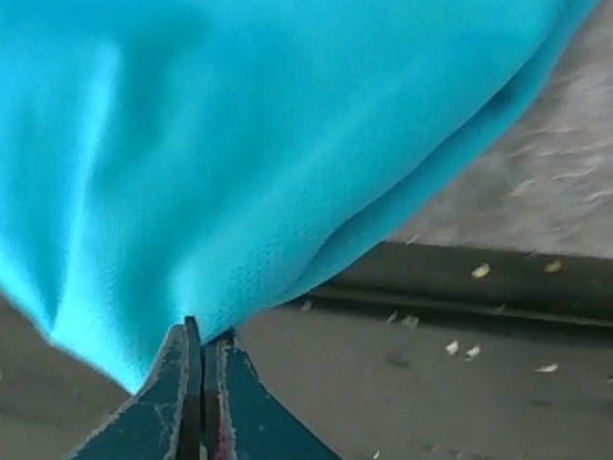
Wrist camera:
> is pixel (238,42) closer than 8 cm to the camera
nope
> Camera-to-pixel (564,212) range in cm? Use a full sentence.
The depth of pixel (564,212) is 20 cm.
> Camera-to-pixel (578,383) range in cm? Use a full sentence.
Pixel (578,383) is at a depth of 21 cm.
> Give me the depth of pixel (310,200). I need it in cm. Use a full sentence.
The z-distance from the camera to pixel (310,200) is 17 cm.
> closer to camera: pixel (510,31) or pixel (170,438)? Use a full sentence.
In the comparison between pixel (510,31) and pixel (170,438), the closer to the camera is pixel (170,438).
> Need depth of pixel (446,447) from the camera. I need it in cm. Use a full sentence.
Seen from the camera, pixel (446,447) lies at a depth of 22 cm.
